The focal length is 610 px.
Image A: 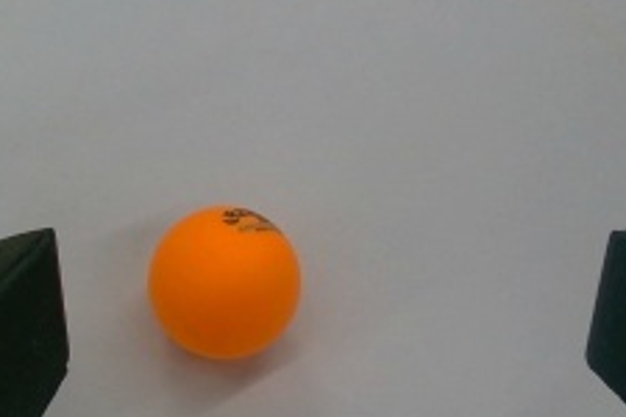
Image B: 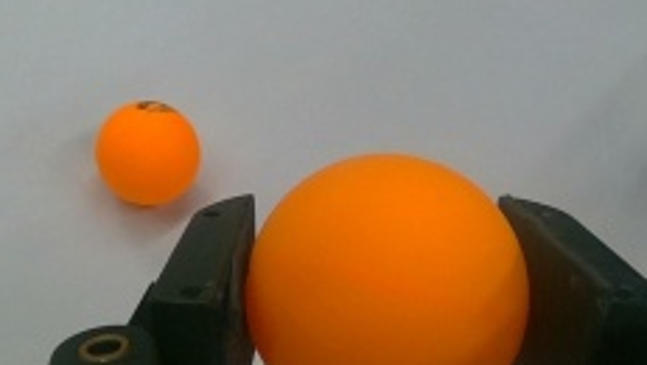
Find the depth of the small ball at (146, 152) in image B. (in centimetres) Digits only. 22.4
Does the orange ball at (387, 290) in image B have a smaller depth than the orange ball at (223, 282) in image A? Yes
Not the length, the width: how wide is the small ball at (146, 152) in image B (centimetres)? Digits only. 3.8
